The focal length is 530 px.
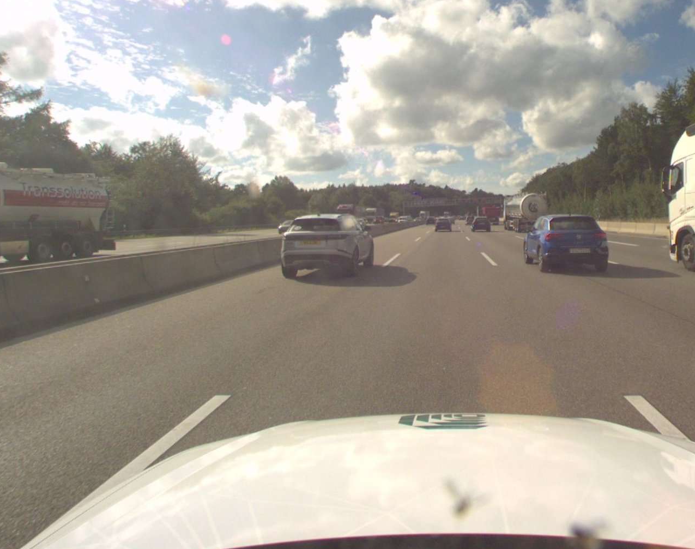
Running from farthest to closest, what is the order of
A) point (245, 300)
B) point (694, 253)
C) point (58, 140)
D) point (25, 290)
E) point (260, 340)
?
point (58, 140), point (694, 253), point (245, 300), point (25, 290), point (260, 340)

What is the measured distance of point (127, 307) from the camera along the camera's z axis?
10372mm

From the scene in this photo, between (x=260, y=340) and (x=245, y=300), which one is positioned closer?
(x=260, y=340)

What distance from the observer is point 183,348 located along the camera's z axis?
686 cm

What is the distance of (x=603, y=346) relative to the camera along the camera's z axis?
226 inches

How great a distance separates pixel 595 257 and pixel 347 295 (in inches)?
230

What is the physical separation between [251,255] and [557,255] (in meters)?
10.1

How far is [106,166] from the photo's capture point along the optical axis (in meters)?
85.3

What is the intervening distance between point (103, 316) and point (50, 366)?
3216mm

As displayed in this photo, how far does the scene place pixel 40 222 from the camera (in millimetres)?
23940

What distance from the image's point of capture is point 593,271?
1304 cm

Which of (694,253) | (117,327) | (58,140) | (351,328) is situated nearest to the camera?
(351,328)

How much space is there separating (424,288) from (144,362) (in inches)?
249

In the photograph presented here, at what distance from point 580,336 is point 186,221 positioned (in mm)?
71874

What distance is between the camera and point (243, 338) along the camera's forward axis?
7.26m

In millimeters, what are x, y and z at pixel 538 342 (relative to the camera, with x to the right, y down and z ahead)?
(2306, 792, 6127)

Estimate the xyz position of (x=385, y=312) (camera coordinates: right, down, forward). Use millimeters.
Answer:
(685, 578, 8755)

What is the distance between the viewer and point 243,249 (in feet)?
57.4

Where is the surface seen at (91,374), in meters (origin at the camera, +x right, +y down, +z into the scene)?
(-2.47, 0.94, 5.97)

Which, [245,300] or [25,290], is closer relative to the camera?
[25,290]

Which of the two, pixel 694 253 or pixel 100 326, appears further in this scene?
pixel 694 253

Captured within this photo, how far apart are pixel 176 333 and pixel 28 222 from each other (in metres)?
18.7

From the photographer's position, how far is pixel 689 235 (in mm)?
12423
